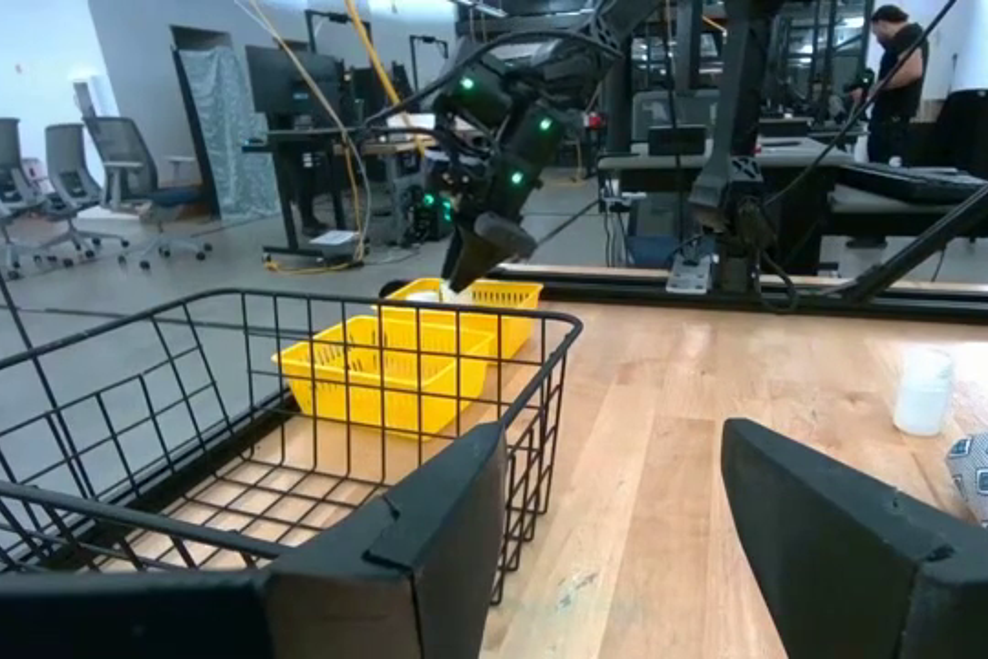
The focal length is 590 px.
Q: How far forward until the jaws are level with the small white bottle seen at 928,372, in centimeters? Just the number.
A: 31.3
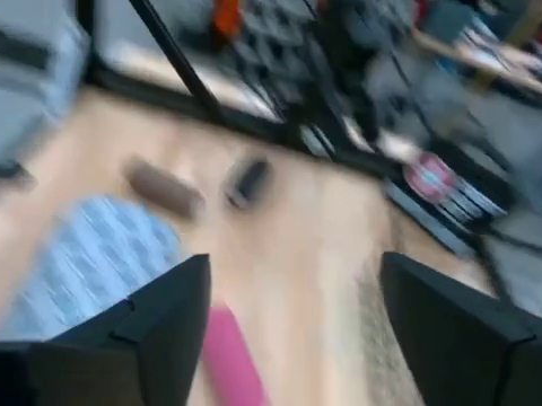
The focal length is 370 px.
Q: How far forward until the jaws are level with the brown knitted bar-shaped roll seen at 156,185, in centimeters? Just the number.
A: 34.8
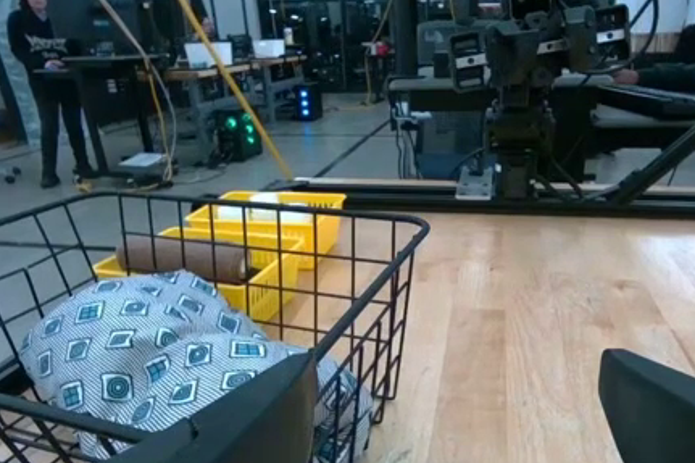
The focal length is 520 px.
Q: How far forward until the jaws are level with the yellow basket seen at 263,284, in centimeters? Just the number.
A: 32.9
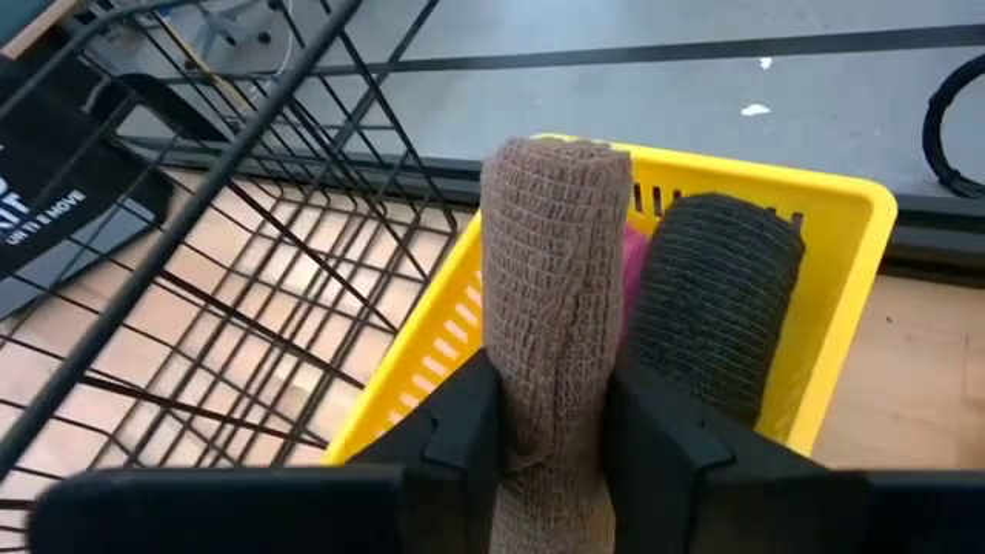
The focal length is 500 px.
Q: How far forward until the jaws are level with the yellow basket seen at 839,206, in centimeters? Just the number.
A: 3.1
